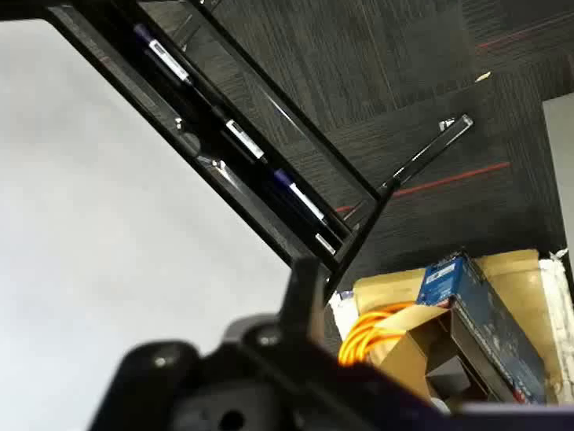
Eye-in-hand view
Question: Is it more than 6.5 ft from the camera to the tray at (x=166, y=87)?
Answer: No.

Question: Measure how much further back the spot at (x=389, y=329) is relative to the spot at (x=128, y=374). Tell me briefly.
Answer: It's 3.6 ft farther away.

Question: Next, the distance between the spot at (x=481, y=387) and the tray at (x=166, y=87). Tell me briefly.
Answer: 2.5 ft or so.

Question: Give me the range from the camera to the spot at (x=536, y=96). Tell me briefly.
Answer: Its depth is about 4.5 ft.

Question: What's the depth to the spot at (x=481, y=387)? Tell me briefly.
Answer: Somewhere near 3.3 ft.

